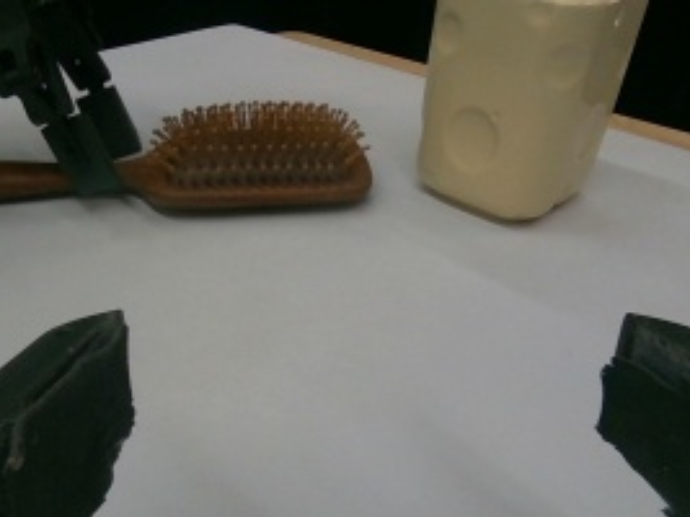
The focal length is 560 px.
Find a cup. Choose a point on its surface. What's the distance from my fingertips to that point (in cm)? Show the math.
Where the fingertips would meet: at (353, 352), depth ≈ 11.2 cm
Cup: at (518, 99), depth ≈ 26.2 cm
Ahead = object depth - fingertip depth = 26.2 - 11.2 = 15.0 cm
Right of the fingertips ≈ 9.0 cm
Down from the fingertips ≈ -10.8 cm
Straight-line distance = sqrt(ahead^2 + right^2 + down^2) = sqrt(15.0^2 + 9.0^2 + (-10.8)^2) = 20.6 cm
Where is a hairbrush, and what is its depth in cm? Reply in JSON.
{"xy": [259, 161], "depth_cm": 29.3}
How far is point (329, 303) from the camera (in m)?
0.250
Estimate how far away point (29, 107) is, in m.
0.286
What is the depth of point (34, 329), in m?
0.235
